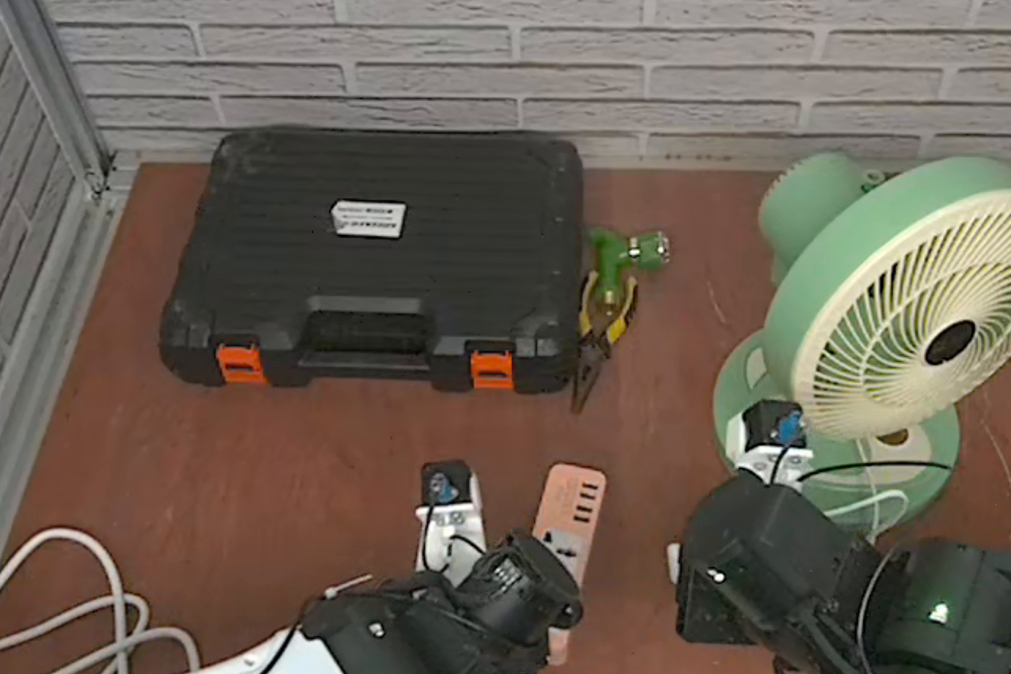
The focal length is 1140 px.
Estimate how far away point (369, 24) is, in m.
1.131
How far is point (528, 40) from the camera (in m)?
1.141
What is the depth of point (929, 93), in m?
1.203
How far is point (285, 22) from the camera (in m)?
1.132
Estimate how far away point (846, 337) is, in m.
0.773
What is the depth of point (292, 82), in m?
1.187
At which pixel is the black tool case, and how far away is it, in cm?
(299, 257), 105.3 cm
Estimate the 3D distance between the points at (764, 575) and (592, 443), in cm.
45.1
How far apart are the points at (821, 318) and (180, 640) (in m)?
0.554
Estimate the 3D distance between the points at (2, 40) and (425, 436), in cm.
55.4
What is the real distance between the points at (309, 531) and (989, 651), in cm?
61.7
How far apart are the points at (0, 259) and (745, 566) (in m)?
0.840
